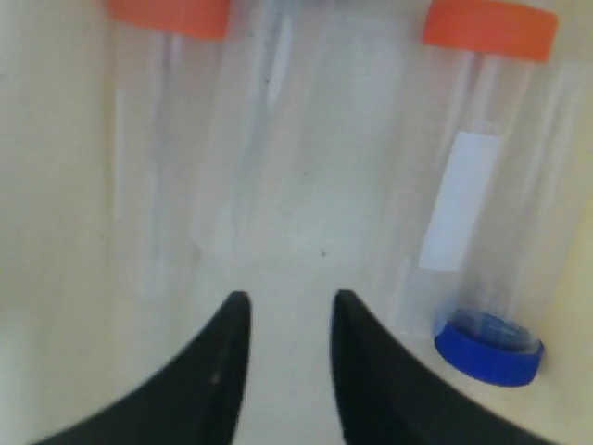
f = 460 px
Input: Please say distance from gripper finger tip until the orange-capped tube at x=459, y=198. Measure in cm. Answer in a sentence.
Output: The Euclidean distance from the gripper fingertips to the orange-capped tube at x=459, y=198 is 7.4 cm.
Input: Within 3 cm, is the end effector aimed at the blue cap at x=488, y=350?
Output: nope
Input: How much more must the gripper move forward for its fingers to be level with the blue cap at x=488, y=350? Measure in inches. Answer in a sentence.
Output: Depth-wise, along the approach, the blue cap at x=488, y=350 lies in front of the fingers by 1.0 in.
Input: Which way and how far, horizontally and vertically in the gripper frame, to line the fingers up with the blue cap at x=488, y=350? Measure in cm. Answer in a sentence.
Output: To line the gripper up with the blue cap at x=488, y=350 in its own frame, it should move 6.6 cm to the right and 3.0 cm down.
